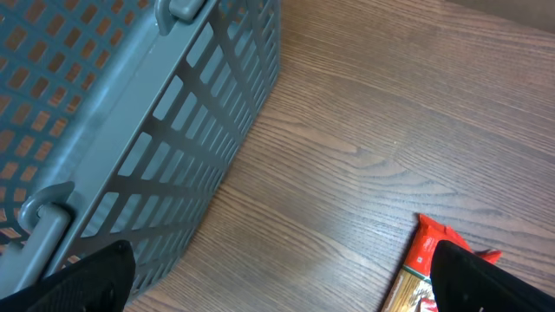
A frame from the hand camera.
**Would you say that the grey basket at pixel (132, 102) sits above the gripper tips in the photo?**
yes

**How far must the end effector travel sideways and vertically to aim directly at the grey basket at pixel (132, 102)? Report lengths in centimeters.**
left 6.0, up 4.2

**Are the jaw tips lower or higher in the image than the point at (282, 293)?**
higher

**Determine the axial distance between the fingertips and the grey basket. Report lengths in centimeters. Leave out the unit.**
4.3

